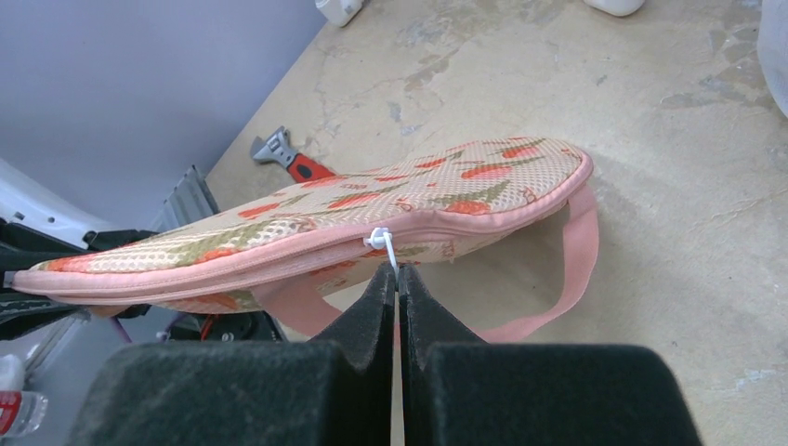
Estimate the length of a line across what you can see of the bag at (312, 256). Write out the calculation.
Real size ≈ 31.4 cm
Opposite edges: (12, 284), (597, 231)
Size in pixels = √((597 - 12)² + (284 - 231)²) = 587 px
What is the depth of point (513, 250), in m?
0.315
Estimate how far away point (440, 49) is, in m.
0.459
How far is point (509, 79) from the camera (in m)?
0.386
